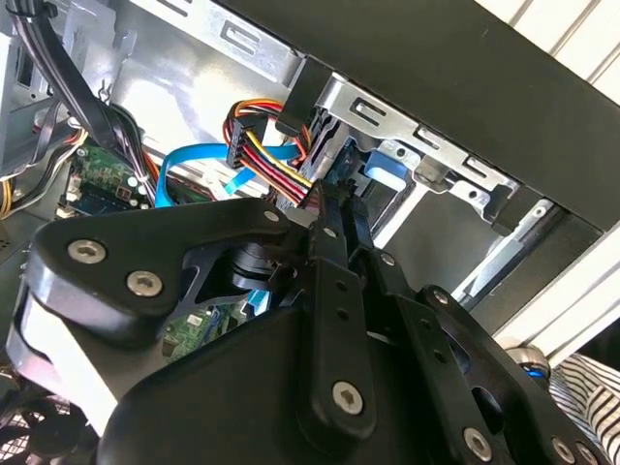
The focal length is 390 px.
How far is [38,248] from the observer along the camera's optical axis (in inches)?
2.78

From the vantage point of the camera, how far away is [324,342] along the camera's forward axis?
75 mm

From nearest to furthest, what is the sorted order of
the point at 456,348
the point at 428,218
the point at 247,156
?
the point at 456,348
the point at 247,156
the point at 428,218

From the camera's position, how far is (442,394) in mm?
75

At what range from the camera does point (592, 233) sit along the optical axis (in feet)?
0.477

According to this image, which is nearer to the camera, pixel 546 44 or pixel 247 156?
pixel 247 156

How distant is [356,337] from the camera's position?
80 millimetres

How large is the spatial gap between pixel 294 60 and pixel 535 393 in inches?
4.50

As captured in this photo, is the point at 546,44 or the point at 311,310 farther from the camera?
the point at 546,44

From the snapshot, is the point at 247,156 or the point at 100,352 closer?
the point at 100,352

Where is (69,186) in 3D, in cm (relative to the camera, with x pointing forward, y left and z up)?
(30.5, 19.2, 3.5)

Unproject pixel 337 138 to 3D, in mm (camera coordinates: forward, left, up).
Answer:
(161, -12, 38)

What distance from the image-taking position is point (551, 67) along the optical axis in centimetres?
11.7

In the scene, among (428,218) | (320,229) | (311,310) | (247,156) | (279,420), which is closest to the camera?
(279,420)

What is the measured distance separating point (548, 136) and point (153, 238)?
0.127 metres

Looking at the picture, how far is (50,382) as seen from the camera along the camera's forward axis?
0.267 feet

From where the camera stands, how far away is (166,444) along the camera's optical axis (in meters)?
0.054

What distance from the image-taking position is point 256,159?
0.169 m

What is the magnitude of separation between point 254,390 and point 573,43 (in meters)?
0.327

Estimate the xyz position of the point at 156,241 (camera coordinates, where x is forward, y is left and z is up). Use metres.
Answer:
(0.086, 0.034, -0.003)

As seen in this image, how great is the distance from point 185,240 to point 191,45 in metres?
0.234

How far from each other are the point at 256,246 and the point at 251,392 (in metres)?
0.050

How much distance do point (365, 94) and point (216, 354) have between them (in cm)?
9.4
